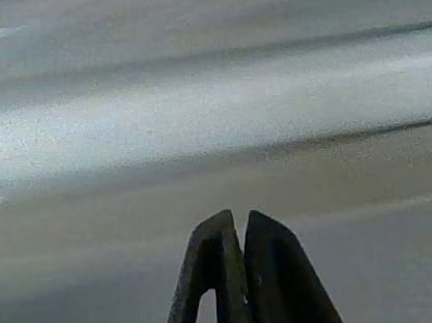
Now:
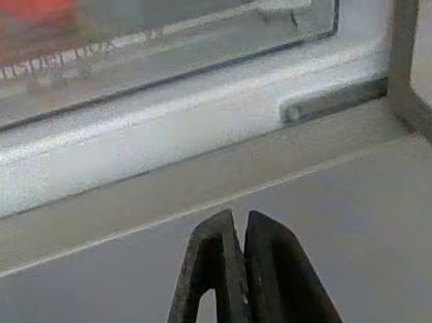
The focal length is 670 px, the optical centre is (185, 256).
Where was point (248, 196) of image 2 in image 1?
[401, 201]
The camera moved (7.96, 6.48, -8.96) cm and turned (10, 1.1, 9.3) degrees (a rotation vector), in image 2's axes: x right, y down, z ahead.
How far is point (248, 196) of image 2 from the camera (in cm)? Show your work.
Match in image 1: (401, 201)
Lens distortion: small
Without the rotation = (401, 201) rotated by (-10, -1.1, -9.3) degrees = (384, 285)
Disparity in x = 384 - 248 = 136 px
Pixels from centre = 384 - 185 = 199 px
Depth = (focal length * move right - pixels from centre * move ahead) / disparity = (670 * 7.96 - 199 * (-8.96)) / 136 = (5333.2 - (-1783.04)) / 136 = 7116.24 / 136 = 52.3 cm
